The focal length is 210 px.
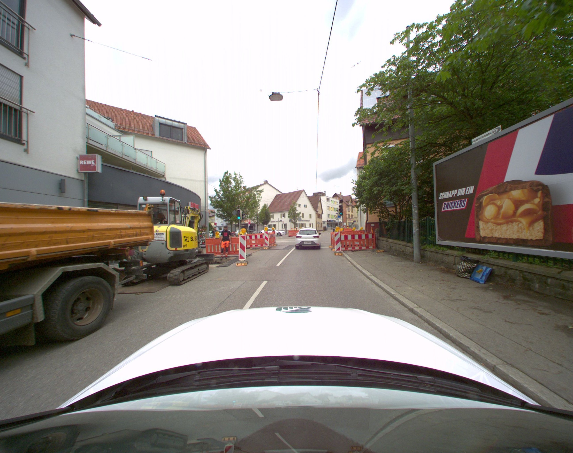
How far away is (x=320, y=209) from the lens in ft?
226

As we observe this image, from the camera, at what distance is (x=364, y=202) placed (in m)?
11.8

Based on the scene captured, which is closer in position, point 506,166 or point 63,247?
point 63,247

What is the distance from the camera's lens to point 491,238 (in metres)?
5.32

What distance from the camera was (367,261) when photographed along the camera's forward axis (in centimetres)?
901

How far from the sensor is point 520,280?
4.64m

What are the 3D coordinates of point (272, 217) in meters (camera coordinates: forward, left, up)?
(56.82, 4.89, 2.08)

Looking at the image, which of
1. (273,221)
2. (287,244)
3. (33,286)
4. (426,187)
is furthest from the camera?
(273,221)

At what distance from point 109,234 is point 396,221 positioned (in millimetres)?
10680

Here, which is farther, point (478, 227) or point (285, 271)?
point (285, 271)

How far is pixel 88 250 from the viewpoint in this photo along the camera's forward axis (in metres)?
3.30

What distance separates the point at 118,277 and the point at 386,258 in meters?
9.33

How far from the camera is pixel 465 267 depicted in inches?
223

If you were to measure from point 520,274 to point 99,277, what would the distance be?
320 inches

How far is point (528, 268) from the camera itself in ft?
14.6

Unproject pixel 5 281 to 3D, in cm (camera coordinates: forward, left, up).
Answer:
(285, 379, -74)

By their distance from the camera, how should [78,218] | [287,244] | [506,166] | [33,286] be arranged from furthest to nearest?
[287,244], [506,166], [78,218], [33,286]

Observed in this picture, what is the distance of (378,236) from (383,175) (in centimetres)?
389

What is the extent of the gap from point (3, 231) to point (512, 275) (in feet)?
27.8

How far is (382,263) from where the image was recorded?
27.1ft

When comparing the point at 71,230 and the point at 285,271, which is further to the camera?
the point at 285,271

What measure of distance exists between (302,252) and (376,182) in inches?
234

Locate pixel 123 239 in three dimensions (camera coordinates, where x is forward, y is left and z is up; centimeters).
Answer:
(389, 303, -26)
